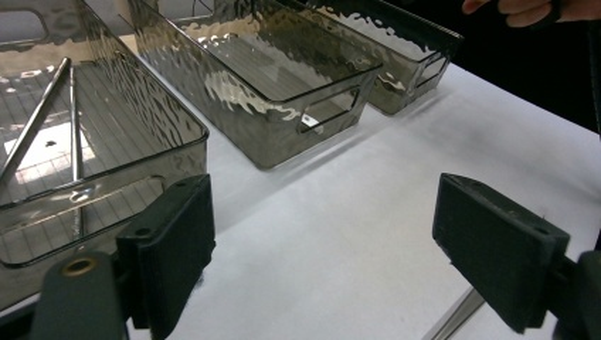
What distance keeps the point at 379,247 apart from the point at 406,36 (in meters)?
0.367

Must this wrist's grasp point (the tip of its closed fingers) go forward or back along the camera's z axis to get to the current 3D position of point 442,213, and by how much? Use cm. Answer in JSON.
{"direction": "back", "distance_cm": 1.9}

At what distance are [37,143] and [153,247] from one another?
27.2 cm

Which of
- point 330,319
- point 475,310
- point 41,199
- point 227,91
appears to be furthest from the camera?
point 227,91

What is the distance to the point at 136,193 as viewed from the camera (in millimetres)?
238

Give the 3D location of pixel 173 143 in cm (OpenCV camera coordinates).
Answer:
(-10.2, -2.1, 25.0)

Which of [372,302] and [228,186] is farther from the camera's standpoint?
[228,186]

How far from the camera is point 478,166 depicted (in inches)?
13.78

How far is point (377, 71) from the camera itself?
30.9cm

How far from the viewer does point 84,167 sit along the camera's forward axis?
246mm

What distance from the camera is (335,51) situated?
350 millimetres

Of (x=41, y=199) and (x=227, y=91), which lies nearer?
(x=41, y=199)

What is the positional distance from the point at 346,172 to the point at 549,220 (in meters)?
0.212

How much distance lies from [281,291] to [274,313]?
1.6 cm

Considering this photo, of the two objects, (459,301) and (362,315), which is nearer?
(362,315)

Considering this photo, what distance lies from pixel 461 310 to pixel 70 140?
13.50 inches

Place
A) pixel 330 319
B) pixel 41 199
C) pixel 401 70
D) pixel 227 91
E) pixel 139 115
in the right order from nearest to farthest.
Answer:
pixel 41 199
pixel 330 319
pixel 227 91
pixel 139 115
pixel 401 70

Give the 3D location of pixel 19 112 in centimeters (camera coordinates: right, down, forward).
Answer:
(-25.3, -5.1, 27.6)

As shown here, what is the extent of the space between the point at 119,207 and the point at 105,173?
0.269 ft

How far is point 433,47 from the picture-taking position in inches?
17.90

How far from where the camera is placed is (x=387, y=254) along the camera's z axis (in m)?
0.244

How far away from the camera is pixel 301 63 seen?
0.395 meters

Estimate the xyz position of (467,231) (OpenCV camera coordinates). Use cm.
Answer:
(4.6, 1.7, 8.4)

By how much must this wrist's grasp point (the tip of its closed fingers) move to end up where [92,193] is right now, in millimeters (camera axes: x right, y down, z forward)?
(-118, 6, 46)

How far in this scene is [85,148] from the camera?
260 mm

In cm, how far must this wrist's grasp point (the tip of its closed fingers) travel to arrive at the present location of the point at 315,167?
18.7

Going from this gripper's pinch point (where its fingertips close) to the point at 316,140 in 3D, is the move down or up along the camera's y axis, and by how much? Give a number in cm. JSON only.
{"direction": "up", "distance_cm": 3.6}
